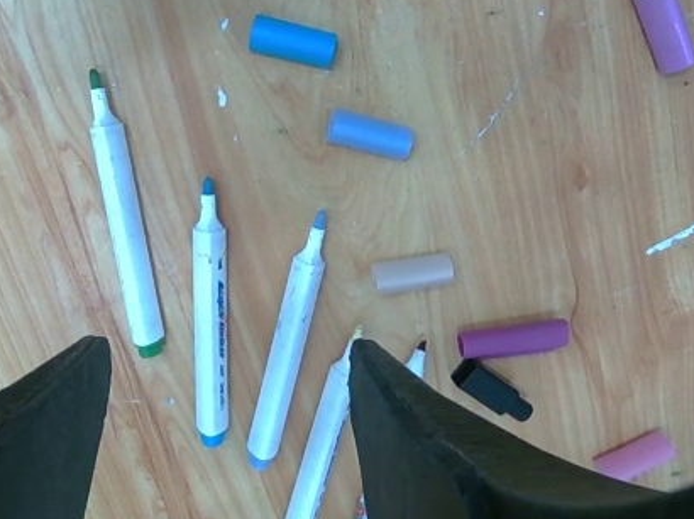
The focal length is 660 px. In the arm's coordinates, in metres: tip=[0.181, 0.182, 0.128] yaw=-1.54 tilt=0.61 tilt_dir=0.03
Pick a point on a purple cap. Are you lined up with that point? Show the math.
Purple cap: pixel (540, 335)
Going straight down, the gripper lands at: (238, 247)
Gap right in the image ≈ 0.120 m
Gap up in the image ≈ -0.033 m
Image right, in the arm's axes = (cos(yaw), sin(yaw)) = (cos(-1.54), sin(-1.54)) = (0.031, -1.000)
Image up, in the arm's axes = (-sin(yaw), cos(yaw)) = (1.000, 0.031)
Move = gap right · image right + gap up · image up = 0.120 · (0.031, -1.000) + (-0.033) · (1.000, 0.031) = (-0.029, -0.121) m
Target = tip + move = (0.181, 0.182) + (-0.029, -0.121) = (0.152, 0.061) m
Distance to move = √((-0.029)² + (-0.121)²) = 0.124 m
Lined up (within 0.02 m)? 0.124 ≥ 0.02, so no
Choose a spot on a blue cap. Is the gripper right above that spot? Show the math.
Blue cap: pixel (273, 38)
Going straight down, the gripper lands at: (238, 247)
Gap right in the image ≈ 0.013 m
Gap up in the image ≈ 0.078 m
Image right, in the arm's axes = (cos(yaw), sin(yaw)) = (cos(-1.54), sin(-1.54)) = (0.031, -1.000)
Image up, in the arm's axes = (-sin(yaw), cos(yaw)) = (1.000, 0.031)
Move = gap right · image right + gap up · image up = 0.013 · (0.031, -1.000) + 0.078 · (1.000, 0.031) = (0.078, -0.011) m
Target = tip + move = (0.181, 0.182) + (0.078, -0.011) = (0.259, 0.171) m
Distance to move = √(0.078² + (-0.011)²) = 0.079 m
Lined up (within 0.02 m)? 0.079 ≥ 0.02, so no
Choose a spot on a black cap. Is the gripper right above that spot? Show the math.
Black cap: pixel (473, 377)
Going straight down, the gripper lands at: (238, 247)
Gap right in the image ≈ 0.094 m
Gap up in the image ≈ -0.051 m
Image right, in the arm's axes = (cos(yaw), sin(yaw)) = (cos(-1.54), sin(-1.54)) = (0.031, -1.000)
Image up, in the arm's axes = (-sin(yaw), cos(yaw)) = (1.000, 0.031)
Move = gap right · image right + gap up · image up = 0.094 · (0.031, -1.000) + (-0.051) · (1.000, 0.031) = (-0.048, -0.096) m
Target = tip + move = (0.181, 0.182) + (-0.048, -0.096) = (0.133, 0.086) m
Distance to move = √((-0.048)² + (-0.096)²) = 0.107 m
Lined up (within 0.02 m)? 0.107 ≥ 0.02, so no
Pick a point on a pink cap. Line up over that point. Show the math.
Pink cap: pixel (660, 14)
Going straight down, the gripper lands at: (238, 247)
Gap right in the image ≈ 0.148 m
Gap up in the image ≈ 0.086 m
Image right, in the arm's axes = (cos(yaw), sin(yaw)) = (cos(-1.54), sin(-1.54)) = (0.031, -1.000)
Image up, in the arm's axes = (-sin(yaw), cos(yaw)) = (1.000, 0.031)
Move = gap right · image right + gap up · image up = 0.148 · (0.031, -1.000) + 0.086 · (1.000, 0.031) = (0.091, -0.145) m
Target = tip + move = (0.181, 0.182) + (0.091, -0.145) = (0.272, 0.037) m
Distance to move = √(0.091² + (-0.145)²) = 0.171 m
Lined up already (within 0.02 m)? 0.171 ≥ 0.02, so no
